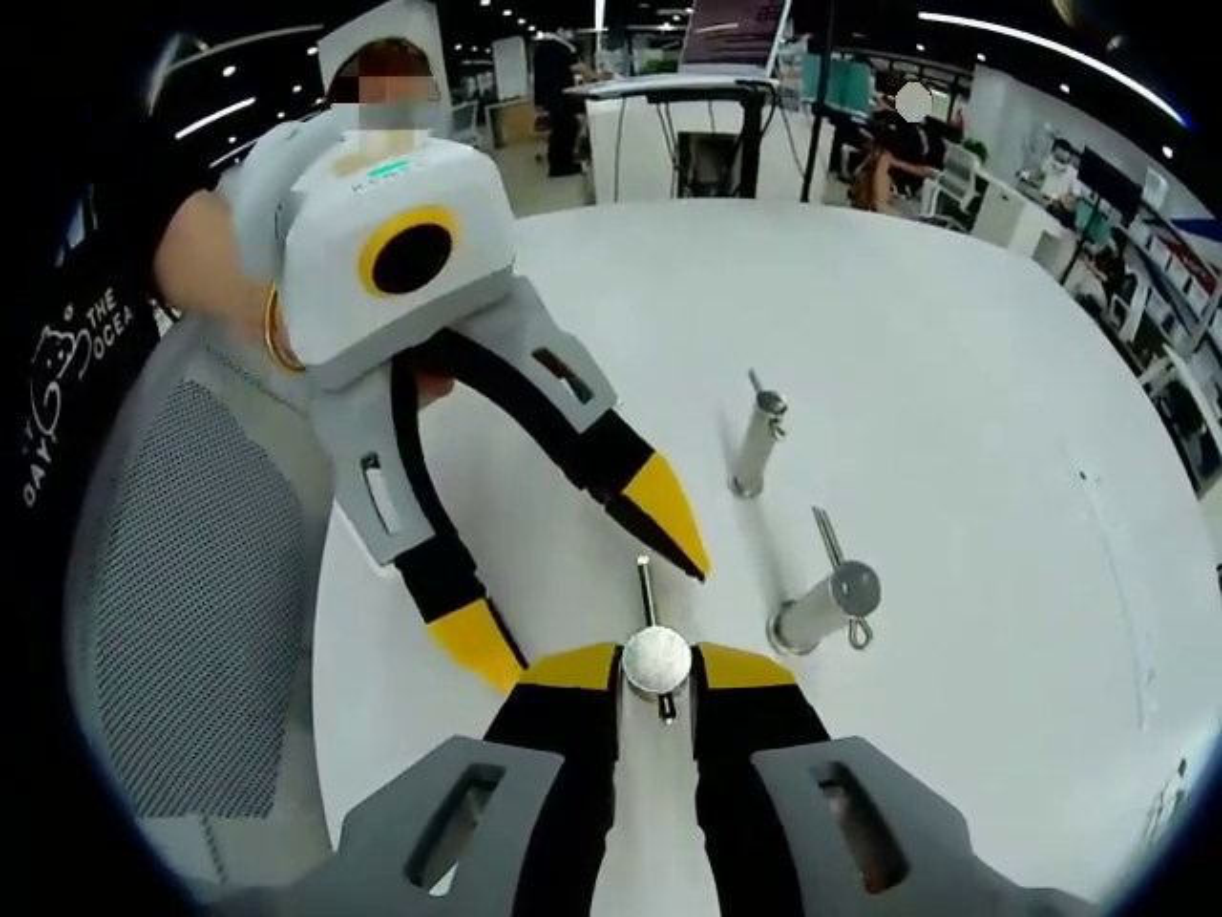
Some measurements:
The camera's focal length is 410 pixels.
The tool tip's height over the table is 4 centimeters.
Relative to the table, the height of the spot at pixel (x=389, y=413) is 10 centimeters.
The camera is 18 centimeters above the table.
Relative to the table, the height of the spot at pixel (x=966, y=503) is 0 centimeters.
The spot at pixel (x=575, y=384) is 8 centimeters above the table.
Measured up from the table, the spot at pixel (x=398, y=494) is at 9 centimeters.
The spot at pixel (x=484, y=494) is 0 centimeters above the table.
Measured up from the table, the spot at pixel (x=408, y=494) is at 9 centimeters.
